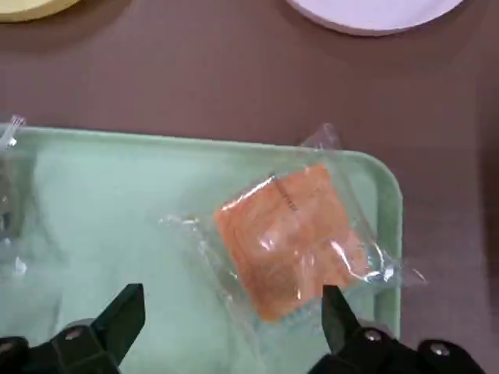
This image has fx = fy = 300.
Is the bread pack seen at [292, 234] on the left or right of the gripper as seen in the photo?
Right.
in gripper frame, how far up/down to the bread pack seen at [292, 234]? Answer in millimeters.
Up by 24 millimetres.
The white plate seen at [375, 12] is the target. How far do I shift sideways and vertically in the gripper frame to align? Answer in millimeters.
Right by 101 millimetres and up by 176 millimetres.
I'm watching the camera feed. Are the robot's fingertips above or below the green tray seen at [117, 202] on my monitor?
Below.
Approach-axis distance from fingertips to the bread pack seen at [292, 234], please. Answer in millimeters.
Roughly 22 millimetres.
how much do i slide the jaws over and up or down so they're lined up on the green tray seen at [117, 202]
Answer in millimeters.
Left by 90 millimetres and up by 34 millimetres.
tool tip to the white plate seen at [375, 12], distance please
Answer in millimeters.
Roughly 225 millimetres.
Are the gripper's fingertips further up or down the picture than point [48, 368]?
Up.
